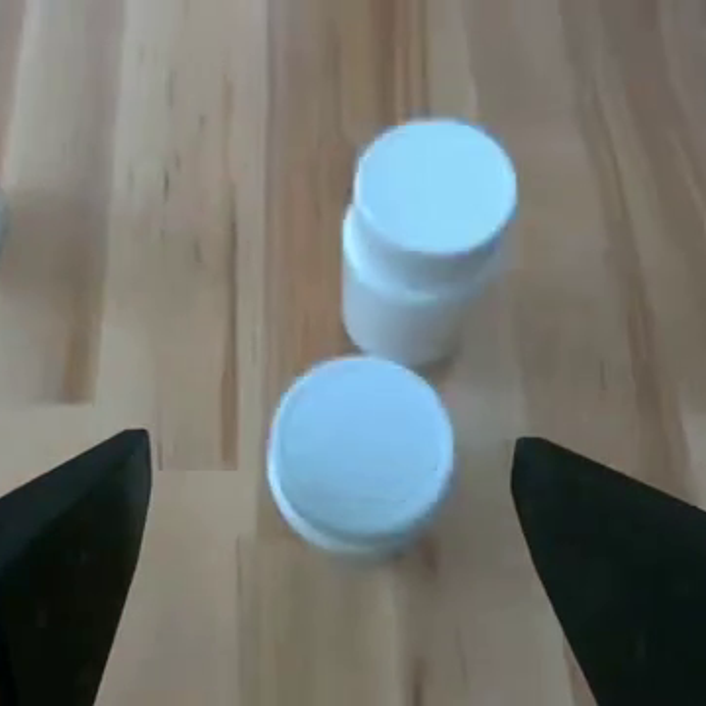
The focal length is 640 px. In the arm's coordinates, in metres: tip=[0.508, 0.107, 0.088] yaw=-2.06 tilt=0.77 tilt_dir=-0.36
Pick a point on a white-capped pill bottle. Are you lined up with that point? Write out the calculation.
White-capped pill bottle: pixel (361, 455)
Where the gripper would land if it went straight down: (346, 483)
Gap right in the image ≈ 0.004 m
Gap up in the image ≈ 0.005 m
Image right, in the arm's axes = (cos(yaw), sin(yaw)) = (cos(-2.06), sin(-2.06)) = (-0.470, -0.883)
Image up, in the arm's axes = (-sin(yaw), cos(yaw)) = (0.883, -0.470)
Move = gap right × image right + gap up × image up = 0.004 × (-0.470, -0.883) + 0.005 × (0.883, -0.470) = (0.003, -0.006) m
New position = tip + move = (0.508, 0.107) + (0.003, -0.006) = (0.511, 0.101) m
Distance to move = √(0.003² + (-0.006)²) = 0.007 m
Lined up (within 0.02 m)? 0.007 < 0.02, so yes
